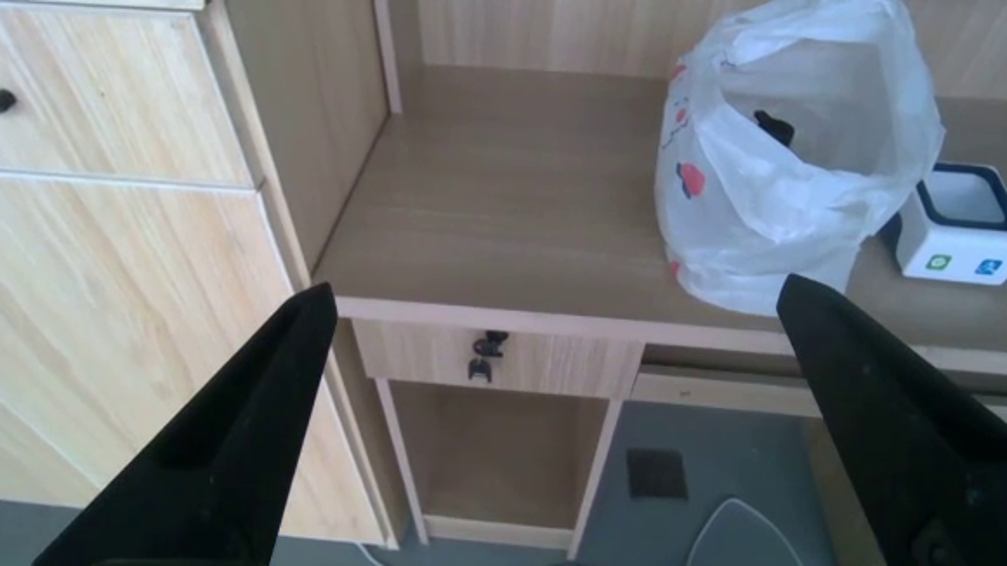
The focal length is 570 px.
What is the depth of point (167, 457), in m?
0.082
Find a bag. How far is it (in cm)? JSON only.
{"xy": [770, 209], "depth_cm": 41.4}
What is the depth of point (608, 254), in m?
0.568
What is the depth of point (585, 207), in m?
0.613
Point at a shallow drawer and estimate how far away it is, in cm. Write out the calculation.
Pixel: (561, 365)
Edge pixels: (359, 348), (636, 371)
Size in pixels = √((636 − 359)² + (371 − 348)²) = 278 px
True size ≈ 28.6 cm
Depth = focal length × true size / size in pixels = 570 × 28.6 / 278 = 58.6 cm
